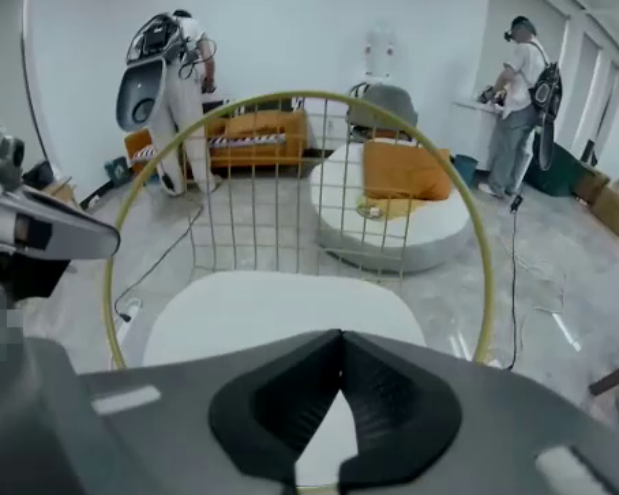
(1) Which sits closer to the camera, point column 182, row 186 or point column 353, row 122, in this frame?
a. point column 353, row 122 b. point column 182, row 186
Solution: a
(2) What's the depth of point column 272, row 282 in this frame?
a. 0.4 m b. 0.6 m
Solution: a
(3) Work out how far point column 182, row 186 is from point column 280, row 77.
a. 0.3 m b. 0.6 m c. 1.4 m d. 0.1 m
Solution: c
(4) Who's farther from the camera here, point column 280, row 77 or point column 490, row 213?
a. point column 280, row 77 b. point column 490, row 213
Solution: a
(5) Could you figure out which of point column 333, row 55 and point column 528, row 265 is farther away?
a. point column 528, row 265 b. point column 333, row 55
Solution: b
